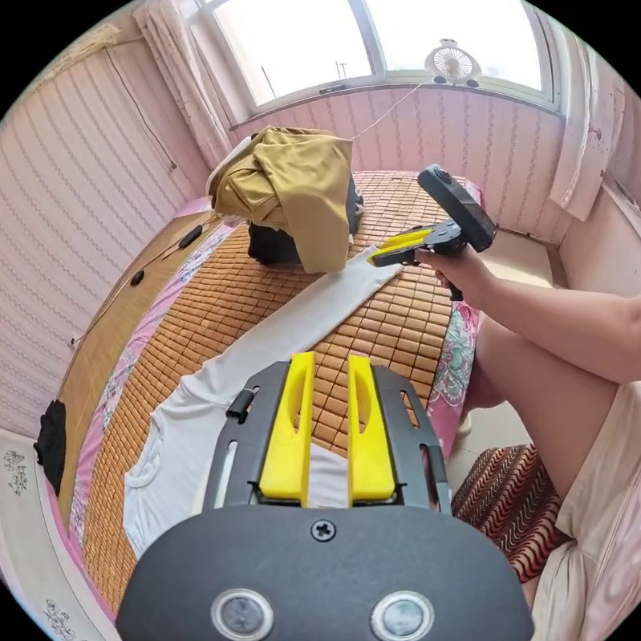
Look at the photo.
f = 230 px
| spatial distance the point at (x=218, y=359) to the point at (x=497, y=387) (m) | 0.645 |
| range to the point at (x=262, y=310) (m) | 0.608 |
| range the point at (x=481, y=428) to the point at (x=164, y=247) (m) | 2.037 |
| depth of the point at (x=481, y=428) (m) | 0.742 |
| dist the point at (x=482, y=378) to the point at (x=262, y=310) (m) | 0.562 |
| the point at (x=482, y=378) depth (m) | 0.391 |
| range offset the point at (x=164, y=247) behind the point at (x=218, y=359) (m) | 0.728 |
